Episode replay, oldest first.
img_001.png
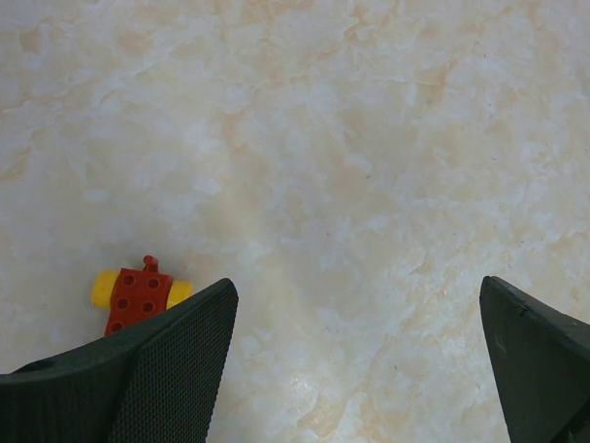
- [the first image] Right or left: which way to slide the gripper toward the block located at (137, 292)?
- Left.
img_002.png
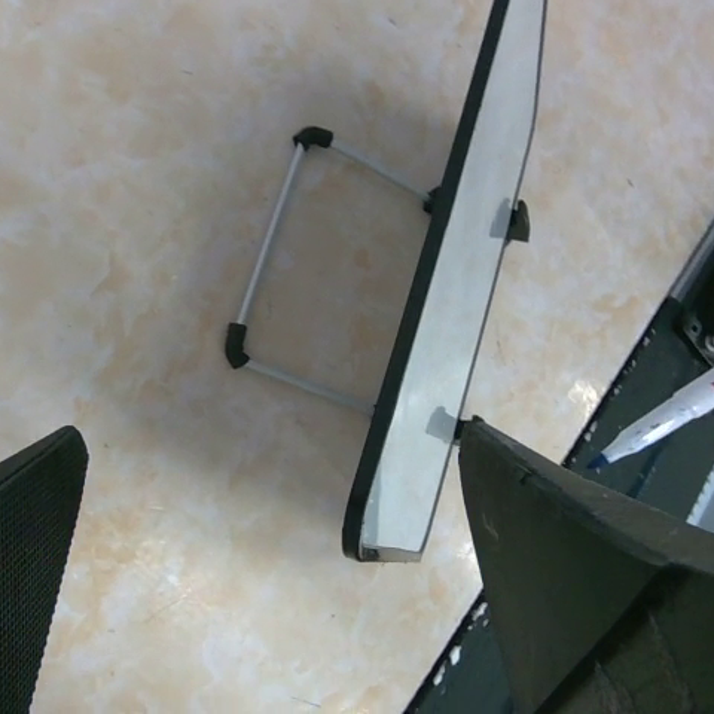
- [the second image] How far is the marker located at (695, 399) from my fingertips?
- 14.3 centimeters.
